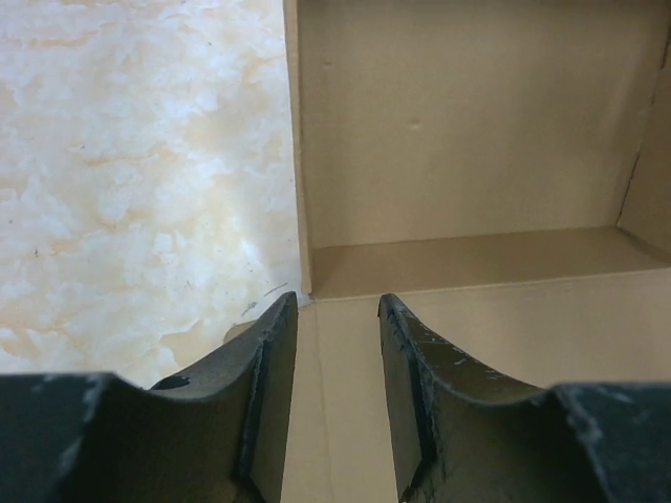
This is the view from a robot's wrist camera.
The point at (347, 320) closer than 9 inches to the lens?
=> no
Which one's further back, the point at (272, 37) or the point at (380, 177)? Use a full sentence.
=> Ranking the point at (272, 37) and the point at (380, 177) by depth, the farther comes out as the point at (272, 37).
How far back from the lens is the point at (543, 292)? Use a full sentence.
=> Relative to the camera, the point at (543, 292) sits at a depth of 11.6 inches.
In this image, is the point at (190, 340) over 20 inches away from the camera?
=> no
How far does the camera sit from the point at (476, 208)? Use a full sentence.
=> The point at (476, 208) lies at roughly 12.3 inches from the camera.
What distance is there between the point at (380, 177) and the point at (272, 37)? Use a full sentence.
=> A straight line from the point at (380, 177) to the point at (272, 37) would be 7.6 inches long.
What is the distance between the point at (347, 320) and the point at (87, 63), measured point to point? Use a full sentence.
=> The straight-line distance between the point at (347, 320) and the point at (87, 63) is 12.5 inches.
